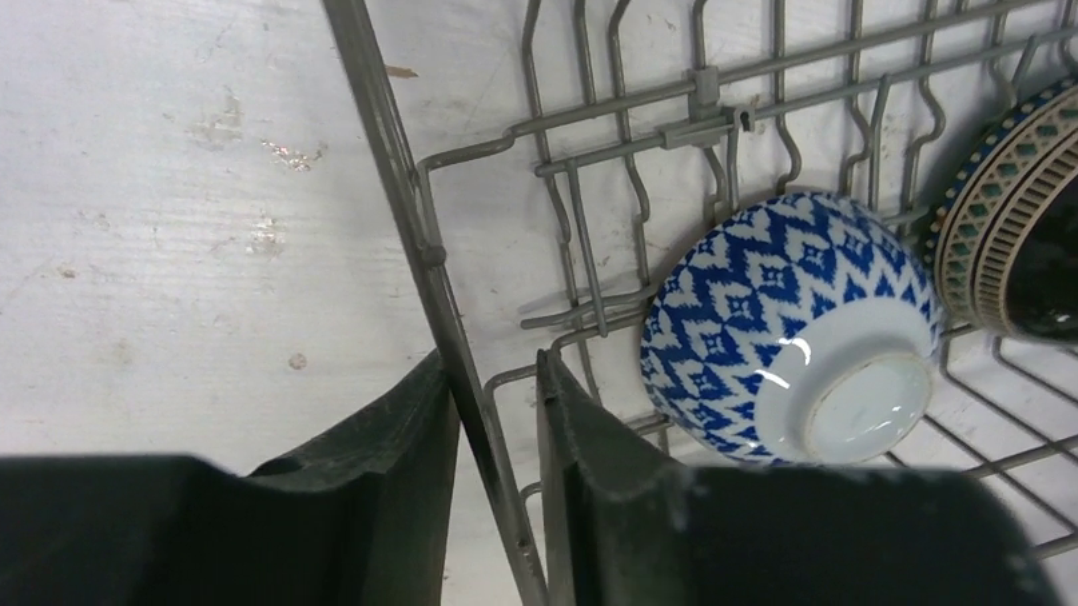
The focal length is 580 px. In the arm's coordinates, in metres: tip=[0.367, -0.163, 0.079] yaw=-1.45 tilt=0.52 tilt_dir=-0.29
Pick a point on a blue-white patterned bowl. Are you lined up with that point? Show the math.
Blue-white patterned bowl: pixel (791, 338)
Spot straight below the gripper: (465, 264)
Gap right in the image ≈ 0.098 m
Gap up in the image ≈ -0.012 m
Image right, in the arm's axes = (cos(yaw), sin(yaw)) = (cos(-1.45), sin(-1.45)) = (0.121, -0.993)
Image up, in the arm's axes = (-sin(yaw), cos(yaw)) = (0.993, 0.121)
Move = gap right × image right + gap up × image up = 0.098 × (0.121, -0.993) + (-0.012) × (0.993, 0.121) = (0.000, -0.099) m
Target = tip + move = (0.367, -0.163) + (0.000, -0.099) = (0.367, -0.262) m
Length of the move = √(0.000² + (-0.099)²) = 0.099 m
Lined up (within 0.02 m)? 0.099 ≥ 0.02, so no
